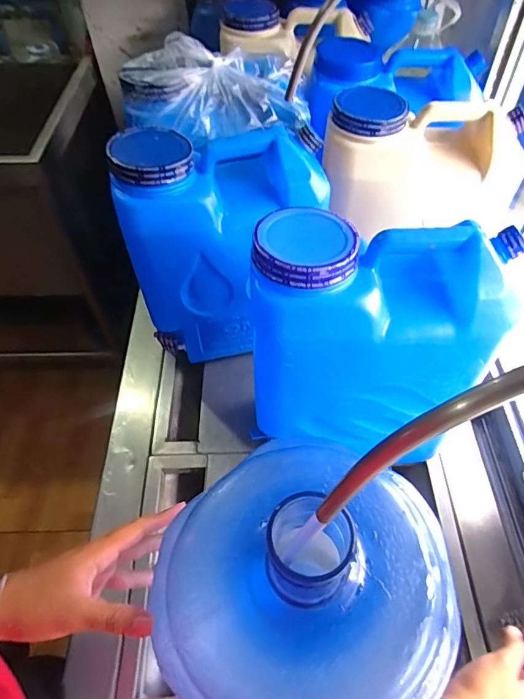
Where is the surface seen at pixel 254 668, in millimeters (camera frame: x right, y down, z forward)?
(-5, 224, 304)

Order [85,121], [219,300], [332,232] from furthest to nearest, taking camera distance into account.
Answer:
1. [85,121]
2. [219,300]
3. [332,232]

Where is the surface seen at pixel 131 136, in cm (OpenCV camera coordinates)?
(-19.2, -31.4, 70.4)

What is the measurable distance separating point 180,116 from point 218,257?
0.934 feet

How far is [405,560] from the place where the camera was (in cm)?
33.7

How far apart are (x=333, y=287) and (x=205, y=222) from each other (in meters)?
0.286

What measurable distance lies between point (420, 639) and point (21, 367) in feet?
6.159

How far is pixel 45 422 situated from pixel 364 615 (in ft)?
5.727

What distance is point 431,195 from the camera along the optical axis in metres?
0.734

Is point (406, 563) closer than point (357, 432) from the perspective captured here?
Yes

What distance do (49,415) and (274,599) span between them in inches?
67.14

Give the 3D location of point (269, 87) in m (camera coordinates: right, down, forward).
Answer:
(0.015, -0.459, 0.827)

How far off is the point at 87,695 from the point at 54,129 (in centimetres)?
118.2

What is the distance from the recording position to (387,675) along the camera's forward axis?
11.56 inches

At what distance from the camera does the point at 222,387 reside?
3.019ft

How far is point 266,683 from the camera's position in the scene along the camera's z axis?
0.978 ft

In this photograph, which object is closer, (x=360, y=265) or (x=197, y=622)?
(x=197, y=622)

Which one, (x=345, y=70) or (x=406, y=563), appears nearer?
(x=406, y=563)

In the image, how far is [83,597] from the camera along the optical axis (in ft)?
1.145

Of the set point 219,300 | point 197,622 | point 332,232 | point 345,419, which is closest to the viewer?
point 197,622

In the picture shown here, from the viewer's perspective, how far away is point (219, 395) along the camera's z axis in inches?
35.86

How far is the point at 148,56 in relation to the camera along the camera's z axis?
0.839m

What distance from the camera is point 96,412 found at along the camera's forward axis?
1811mm
